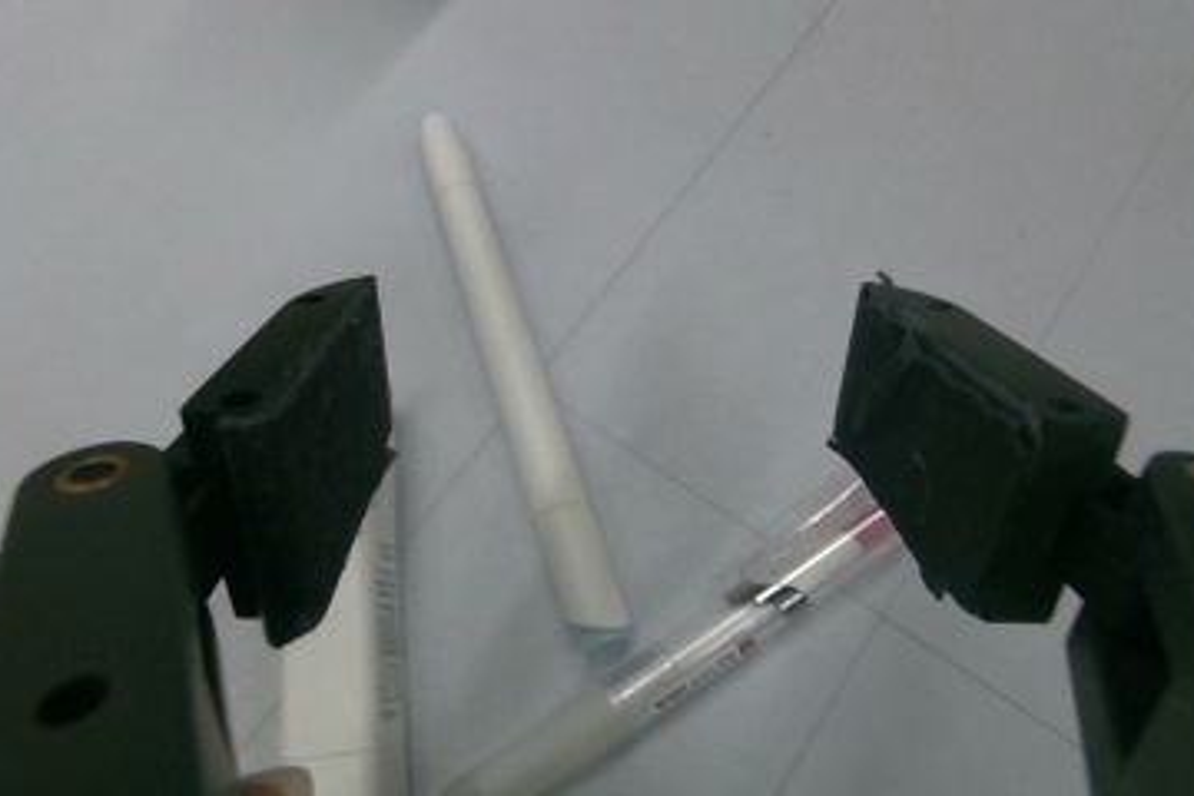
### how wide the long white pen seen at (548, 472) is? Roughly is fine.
About 13 mm.

